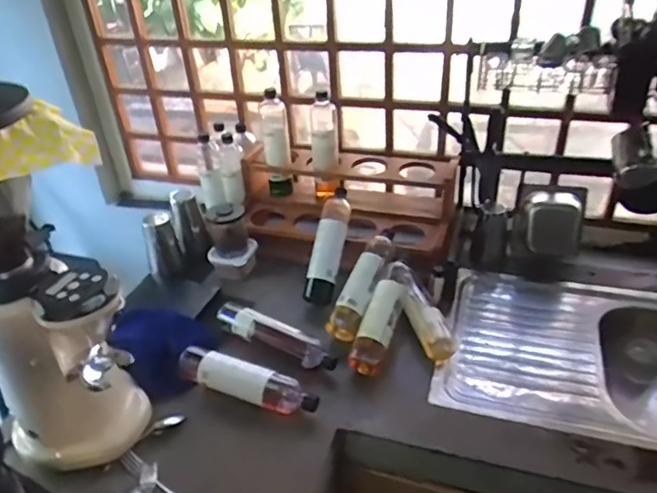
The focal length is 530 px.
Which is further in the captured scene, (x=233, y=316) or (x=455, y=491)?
(x=233, y=316)

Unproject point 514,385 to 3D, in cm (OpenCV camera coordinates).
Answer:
(36.3, 27.2, 103.9)

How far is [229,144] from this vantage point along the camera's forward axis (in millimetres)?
1380

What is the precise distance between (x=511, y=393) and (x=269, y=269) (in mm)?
628

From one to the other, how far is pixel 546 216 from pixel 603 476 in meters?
0.597

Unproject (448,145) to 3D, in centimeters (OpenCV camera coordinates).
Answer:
(28.9, -24.2, 128.2)

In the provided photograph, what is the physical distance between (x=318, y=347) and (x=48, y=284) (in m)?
0.512

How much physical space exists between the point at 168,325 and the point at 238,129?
23.47 inches

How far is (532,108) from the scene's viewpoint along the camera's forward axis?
120.7 centimetres

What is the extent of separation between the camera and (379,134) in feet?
4.358

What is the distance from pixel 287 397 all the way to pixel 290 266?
45.3 cm

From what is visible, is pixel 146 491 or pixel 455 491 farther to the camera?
pixel 455 491

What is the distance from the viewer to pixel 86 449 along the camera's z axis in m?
0.902

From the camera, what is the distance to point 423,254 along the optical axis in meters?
1.148

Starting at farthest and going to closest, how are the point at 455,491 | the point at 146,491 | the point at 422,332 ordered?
the point at 422,332, the point at 455,491, the point at 146,491

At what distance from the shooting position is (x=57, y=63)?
1448 millimetres

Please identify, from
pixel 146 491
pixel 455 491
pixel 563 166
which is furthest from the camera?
pixel 563 166

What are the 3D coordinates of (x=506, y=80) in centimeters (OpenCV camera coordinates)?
(35.7, -33.2, 106.5)

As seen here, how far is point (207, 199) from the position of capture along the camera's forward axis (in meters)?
1.477

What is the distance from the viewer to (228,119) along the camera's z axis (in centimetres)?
148.1

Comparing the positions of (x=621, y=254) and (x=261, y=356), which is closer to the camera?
(x=261, y=356)

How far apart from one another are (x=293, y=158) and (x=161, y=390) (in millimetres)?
707

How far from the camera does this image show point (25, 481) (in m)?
0.813
